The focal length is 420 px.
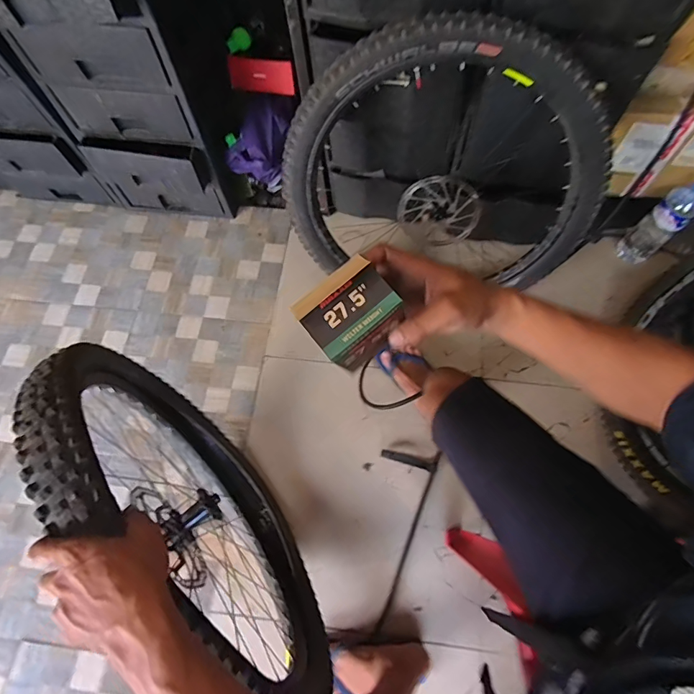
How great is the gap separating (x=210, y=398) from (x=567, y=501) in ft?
2.91

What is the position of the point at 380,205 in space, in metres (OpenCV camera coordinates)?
(0.098, -0.414, 1.204)

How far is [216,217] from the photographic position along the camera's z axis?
1332 millimetres

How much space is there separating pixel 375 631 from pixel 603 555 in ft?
2.07

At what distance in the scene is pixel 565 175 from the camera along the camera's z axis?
2.856ft

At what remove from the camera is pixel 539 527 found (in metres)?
0.53

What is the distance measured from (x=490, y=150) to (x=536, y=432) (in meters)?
0.68

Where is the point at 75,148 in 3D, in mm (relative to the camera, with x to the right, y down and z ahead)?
(-721, -530, 1120)

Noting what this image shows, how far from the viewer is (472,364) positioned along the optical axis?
1.13 m

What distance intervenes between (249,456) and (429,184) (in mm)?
768

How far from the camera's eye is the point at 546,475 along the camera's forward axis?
543mm

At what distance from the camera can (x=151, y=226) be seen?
133.7 centimetres

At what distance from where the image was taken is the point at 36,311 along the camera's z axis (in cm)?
123.6

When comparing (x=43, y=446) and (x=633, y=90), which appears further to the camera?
(x=633, y=90)

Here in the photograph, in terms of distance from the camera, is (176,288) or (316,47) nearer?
(316,47)

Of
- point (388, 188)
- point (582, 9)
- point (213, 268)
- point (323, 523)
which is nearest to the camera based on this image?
point (582, 9)

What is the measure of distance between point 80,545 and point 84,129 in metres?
1.08

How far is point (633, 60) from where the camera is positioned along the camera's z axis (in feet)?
2.37

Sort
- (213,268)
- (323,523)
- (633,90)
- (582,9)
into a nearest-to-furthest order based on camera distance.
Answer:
(582,9) < (633,90) < (323,523) < (213,268)

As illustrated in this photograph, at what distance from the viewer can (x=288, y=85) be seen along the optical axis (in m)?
1.14

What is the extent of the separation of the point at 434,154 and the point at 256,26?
62.4cm

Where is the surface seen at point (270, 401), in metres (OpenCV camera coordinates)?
(-0.200, 0.140, 1.134)
